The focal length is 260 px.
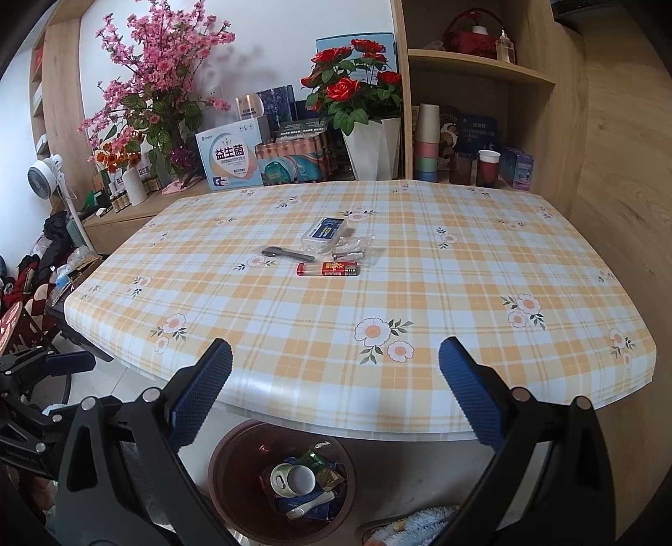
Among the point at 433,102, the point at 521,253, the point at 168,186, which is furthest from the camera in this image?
the point at 168,186

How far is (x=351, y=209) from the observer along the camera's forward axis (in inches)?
20.59

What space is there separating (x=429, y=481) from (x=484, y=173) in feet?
2.749

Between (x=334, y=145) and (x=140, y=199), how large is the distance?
1048mm

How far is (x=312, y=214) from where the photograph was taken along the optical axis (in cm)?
52.0

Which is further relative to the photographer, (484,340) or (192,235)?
(192,235)

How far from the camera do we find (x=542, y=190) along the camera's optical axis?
560 mm

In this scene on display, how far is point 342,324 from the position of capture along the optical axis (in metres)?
0.287

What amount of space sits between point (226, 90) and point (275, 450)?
1.334m

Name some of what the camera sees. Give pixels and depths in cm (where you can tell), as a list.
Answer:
- red tube (329, 269): 35.5 cm
- plaid tablecloth table (462, 294): 30.3 cm
- blue label (325, 233): 39.8 cm
- brown bin (281, 479): 38.6 cm
- crumpled clear wrapper (353, 248)
- white fan (43, 174)

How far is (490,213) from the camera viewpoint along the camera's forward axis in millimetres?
469

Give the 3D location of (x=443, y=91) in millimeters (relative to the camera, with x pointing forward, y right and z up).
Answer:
(707, 383, 636)

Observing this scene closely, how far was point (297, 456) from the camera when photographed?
511mm

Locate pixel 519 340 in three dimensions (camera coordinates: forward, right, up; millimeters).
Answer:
(233, 207, -81)

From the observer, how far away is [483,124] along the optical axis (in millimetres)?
700

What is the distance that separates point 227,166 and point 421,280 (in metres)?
0.787

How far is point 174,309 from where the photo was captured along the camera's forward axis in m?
0.331

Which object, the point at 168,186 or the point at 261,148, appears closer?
the point at 261,148
